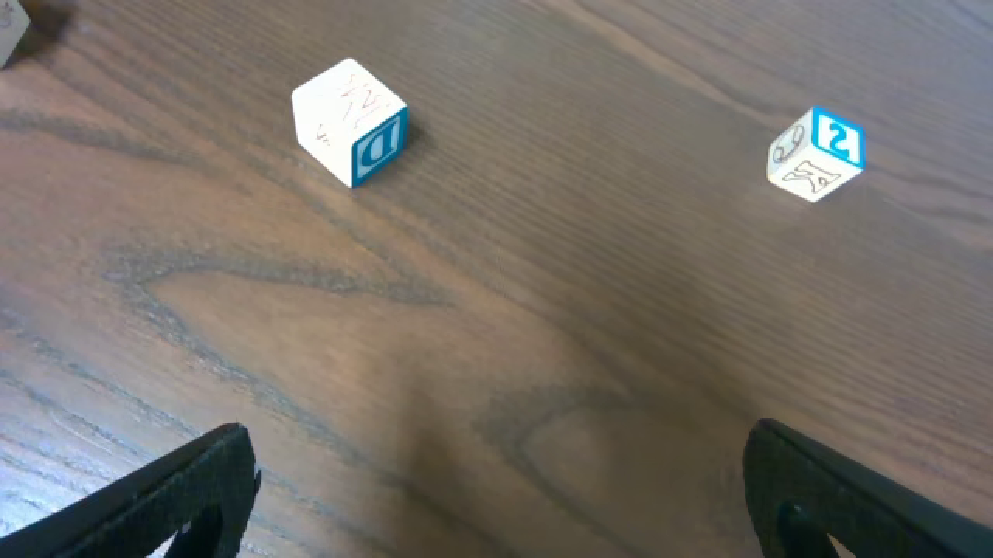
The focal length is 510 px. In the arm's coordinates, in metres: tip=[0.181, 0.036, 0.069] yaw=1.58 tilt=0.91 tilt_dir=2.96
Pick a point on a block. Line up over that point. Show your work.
Block: pixel (349, 113)
Where the gripper would land: (434, 488)
Offset right in the picture ≈ -0.041 m
Offset up in the picture ≈ 0.119 m
Picture right, in the arm's axes = (cos(yaw), sin(yaw)) = (cos(1.58), sin(1.58)) = (-0.009, 1.000)
Picture up, in the arm's axes = (-sin(yaw), cos(yaw)) = (-1.000, -0.009)
Move = offset right * picture right + offset up * picture up = -0.041 * (-0.009, 1.000) + 0.119 * (-1.000, -0.009) = (-0.119, -0.042) m
Target = tip + move = (0.181, 0.036) + (-0.119, -0.042) = (0.062, -0.006) m
Length of the move = sqrt((-0.119)^2 + (-0.042)^2) = 0.126 m
Already lined up (within 0.02 m)? 0.126 >= 0.02, so no
